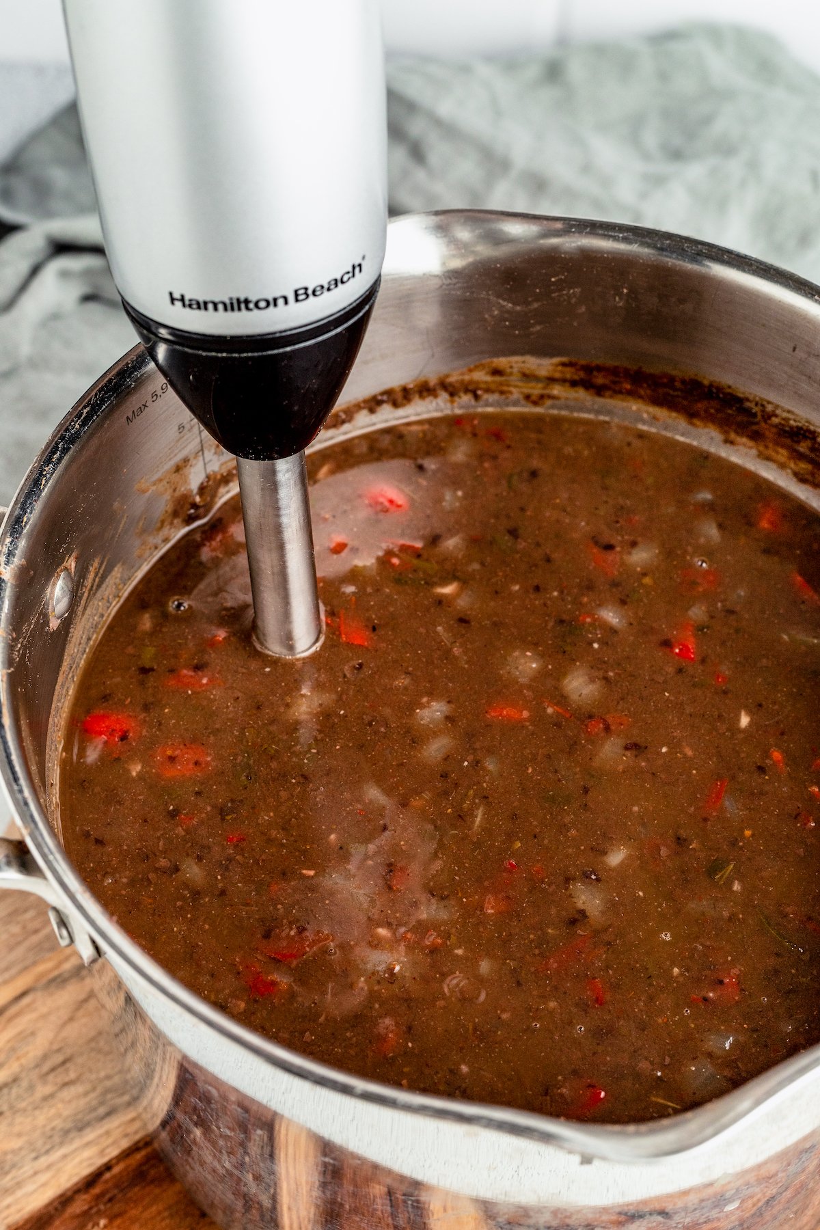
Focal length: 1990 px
Q: I'm curious how wide the stainless steel blender shaft at (281,556) is. Report lengths in cm. Format: JSON
A: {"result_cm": 1.6}
Q: depth from camera for the stainless steel blender shaft at (281,556)
Report lengths in cm. Format: JSON
A: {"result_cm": 49.8}
